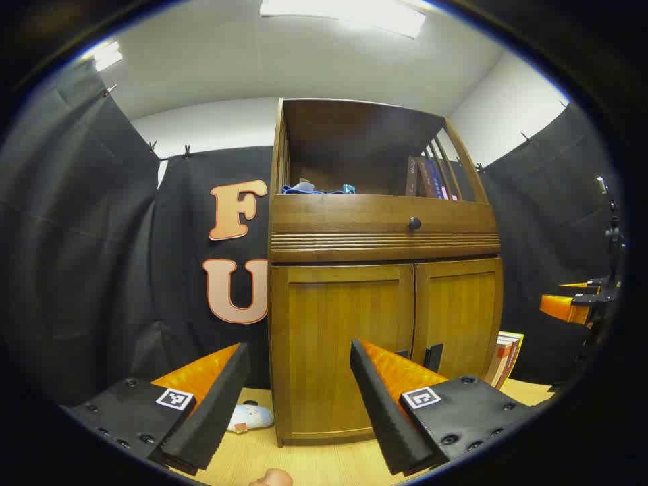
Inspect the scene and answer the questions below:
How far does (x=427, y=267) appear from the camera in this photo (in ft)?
1.296

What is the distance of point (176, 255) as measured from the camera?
81.3 centimetres

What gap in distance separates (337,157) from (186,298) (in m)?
0.976

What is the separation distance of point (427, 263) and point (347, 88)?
2.310 meters

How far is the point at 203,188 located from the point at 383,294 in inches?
38.46

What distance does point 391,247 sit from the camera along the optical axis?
0.396 m

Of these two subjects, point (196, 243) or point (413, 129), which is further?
point (196, 243)

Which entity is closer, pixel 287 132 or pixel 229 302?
pixel 287 132

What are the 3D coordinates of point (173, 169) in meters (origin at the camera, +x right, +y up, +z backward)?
(-0.808, 0.470, -0.903)

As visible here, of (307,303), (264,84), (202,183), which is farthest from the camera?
(264,84)

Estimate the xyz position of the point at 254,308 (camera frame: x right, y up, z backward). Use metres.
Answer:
(-0.279, -0.305, -0.815)

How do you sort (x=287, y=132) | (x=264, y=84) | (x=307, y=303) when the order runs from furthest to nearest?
(x=264, y=84) → (x=287, y=132) → (x=307, y=303)

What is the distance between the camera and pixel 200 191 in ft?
2.987

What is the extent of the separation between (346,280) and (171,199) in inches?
38.62

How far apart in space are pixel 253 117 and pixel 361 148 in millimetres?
1565

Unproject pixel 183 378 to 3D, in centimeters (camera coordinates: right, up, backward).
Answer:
(-7.0, -8.1, -7.3)

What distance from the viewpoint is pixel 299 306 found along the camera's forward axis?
36.4 cm

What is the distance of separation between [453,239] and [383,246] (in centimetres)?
17.3

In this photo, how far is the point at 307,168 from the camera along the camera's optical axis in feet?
2.784

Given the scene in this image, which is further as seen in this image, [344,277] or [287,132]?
[287,132]

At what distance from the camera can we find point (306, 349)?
1.148 feet

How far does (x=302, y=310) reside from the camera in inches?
14.28

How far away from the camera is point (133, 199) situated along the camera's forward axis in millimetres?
649
